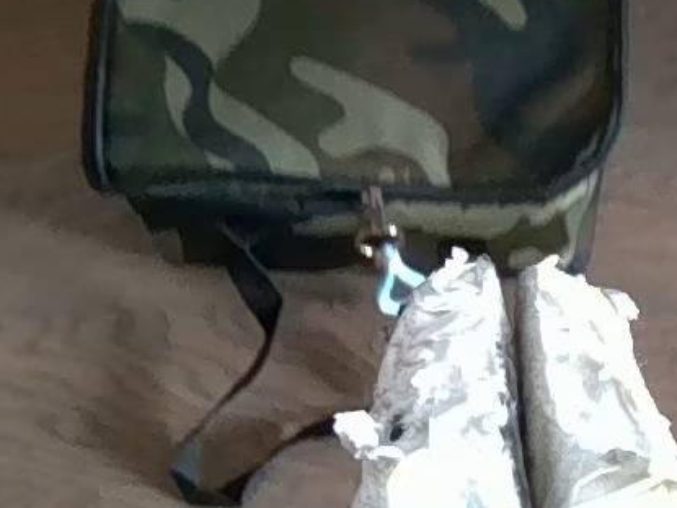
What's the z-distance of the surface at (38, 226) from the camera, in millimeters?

812

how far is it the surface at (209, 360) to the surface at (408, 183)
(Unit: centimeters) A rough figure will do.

23

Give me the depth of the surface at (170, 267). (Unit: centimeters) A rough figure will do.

78

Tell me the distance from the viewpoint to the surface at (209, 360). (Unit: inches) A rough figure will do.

29

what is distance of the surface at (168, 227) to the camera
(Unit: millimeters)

689

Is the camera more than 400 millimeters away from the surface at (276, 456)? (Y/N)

Y

